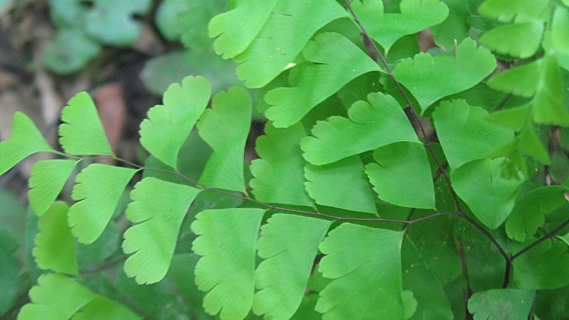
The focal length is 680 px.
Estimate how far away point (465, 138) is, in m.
0.104
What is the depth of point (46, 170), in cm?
11.2
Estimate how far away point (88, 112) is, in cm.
11.4
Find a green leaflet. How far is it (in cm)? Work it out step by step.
Position in the image: (318, 78)
Opposite edges: (269, 119), (355, 46)
Size in pixels = sqrt((355 - 269)^2 + (119 - 46)^2) = 113 px
Physical size ≈ 1.8 cm
Distance = focal length * physical size / size in pixels = 680 * 1.8 / 113 = 10.8 cm
